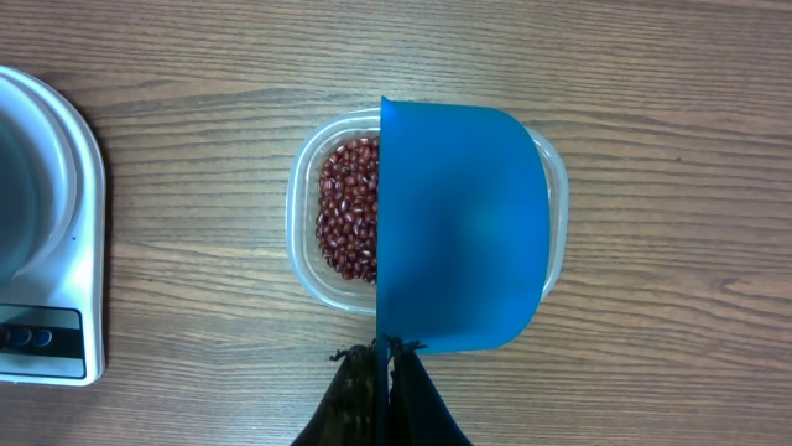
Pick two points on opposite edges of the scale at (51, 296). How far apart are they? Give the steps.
Physical size: about 21.0 cm
Opposite edges: (52, 89), (52, 384)
Size in pixels = 384 - 89 = 295 px
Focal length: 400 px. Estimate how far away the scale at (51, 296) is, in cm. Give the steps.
Depth = focal length * physical size / size in pixels = 400 * 21.0 / 295 = 28.5 cm
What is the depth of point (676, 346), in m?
0.32
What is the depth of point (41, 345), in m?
0.29
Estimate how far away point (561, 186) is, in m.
0.23
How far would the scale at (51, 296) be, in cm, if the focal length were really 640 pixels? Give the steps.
Depth = focal length * physical size / size in pixels = 640 * 21.0 / 295 = 45.6 cm
